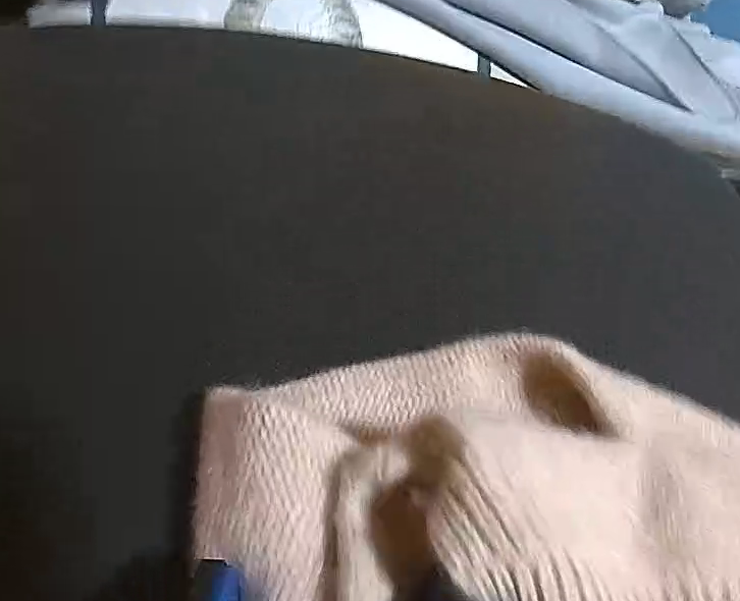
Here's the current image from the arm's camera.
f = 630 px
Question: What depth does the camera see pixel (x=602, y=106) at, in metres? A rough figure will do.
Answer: 0.50 m

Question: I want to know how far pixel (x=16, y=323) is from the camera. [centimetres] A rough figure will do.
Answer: 15 cm

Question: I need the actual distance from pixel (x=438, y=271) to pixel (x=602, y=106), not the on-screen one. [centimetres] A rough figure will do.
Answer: 40 cm

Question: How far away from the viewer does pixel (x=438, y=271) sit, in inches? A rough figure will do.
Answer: 8 in

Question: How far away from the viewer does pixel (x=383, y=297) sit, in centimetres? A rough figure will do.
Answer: 18 cm

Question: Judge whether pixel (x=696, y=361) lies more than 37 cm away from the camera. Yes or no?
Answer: No

